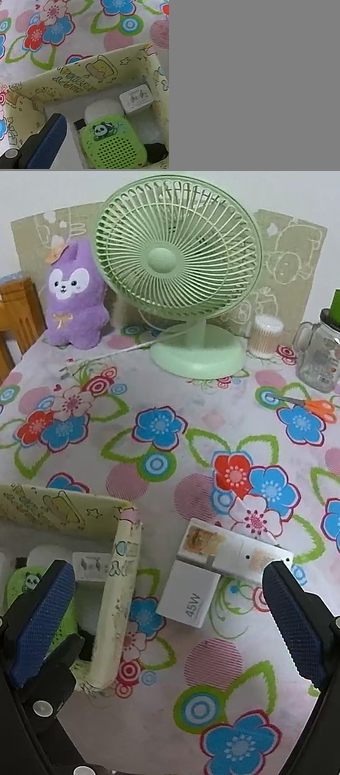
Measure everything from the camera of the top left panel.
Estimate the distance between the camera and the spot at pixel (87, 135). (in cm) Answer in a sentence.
From where the picture was taken, the spot at pixel (87, 135) is about 23.9 cm away.
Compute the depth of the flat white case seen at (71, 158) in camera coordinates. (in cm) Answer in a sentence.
Measured from the camera, the flat white case seen at (71, 158) is 22.9 cm away.
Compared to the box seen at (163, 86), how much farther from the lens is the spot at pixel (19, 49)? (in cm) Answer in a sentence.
Depth-wise, the spot at pixel (19, 49) exceeds the box seen at (163, 86) by 20.3 cm.
